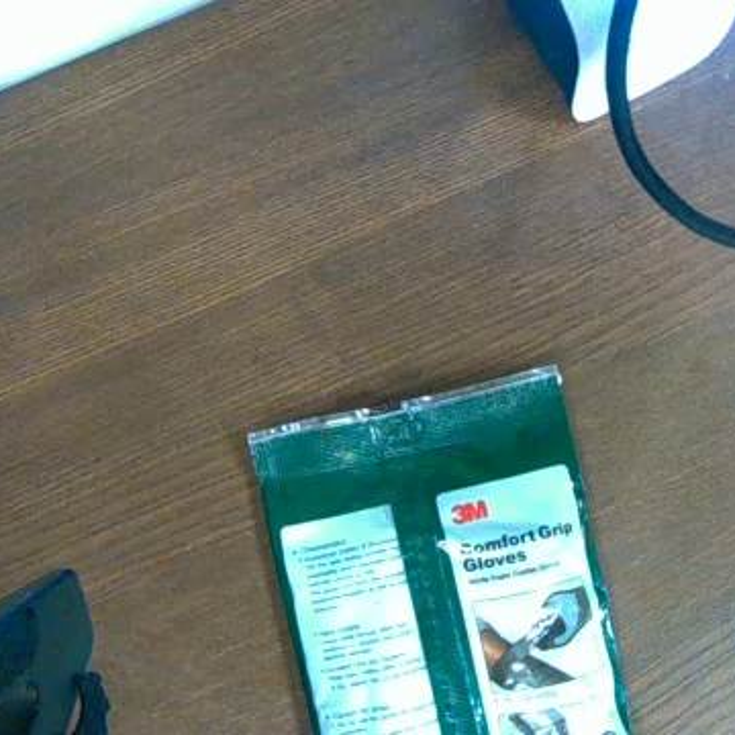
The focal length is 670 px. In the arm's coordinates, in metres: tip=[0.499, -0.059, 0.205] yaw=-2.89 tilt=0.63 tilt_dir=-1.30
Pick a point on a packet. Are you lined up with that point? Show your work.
Packet: at (444, 589)
Where the gripper would land if lowered vertically: (426, 524)
Gap right in the picture ≈ 0.008 m
Gap up in the picture ≈ -0.027 m
Picture right, in the arm's axes = (cos(yaw), sin(yaw)) = (cos(-2.89), sin(-2.89)) = (-0.969, -0.249)
Picture up, in the arm's axes = (-sin(yaw), cos(yaw)) = (0.249, -0.969)
Move = gap right * picture right + gap up * picture up = 0.008 * (-0.969, -0.249) + (-0.027) * (0.249, -0.969) = (-0.014, 0.024) m
New position = tip + move = (0.499, -0.059) + (-0.014, 0.024) = (0.485, -0.035) m
Length of the move = sqrt((-0.014)^2 + 0.024^2) = 0.028 m
Lined up (within 0.02 m)? 0.028 >= 0.02, so no
